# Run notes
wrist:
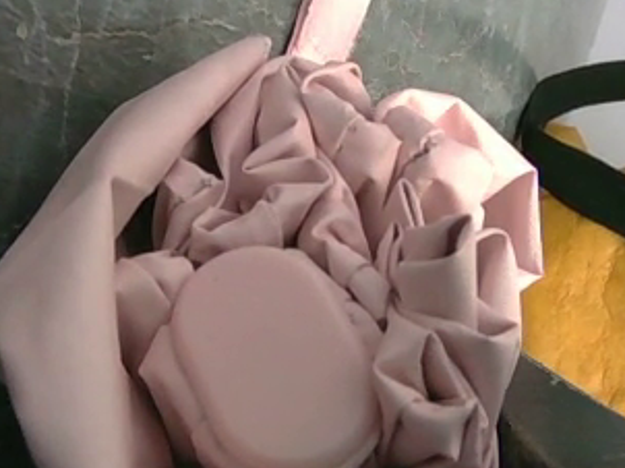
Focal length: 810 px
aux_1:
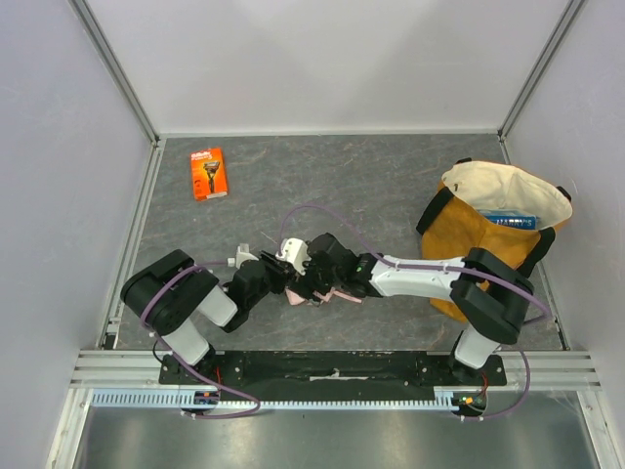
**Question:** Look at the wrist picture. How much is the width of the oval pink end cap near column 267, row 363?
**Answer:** 2.6 cm

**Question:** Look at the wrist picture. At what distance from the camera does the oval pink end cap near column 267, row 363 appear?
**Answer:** 8.5 cm

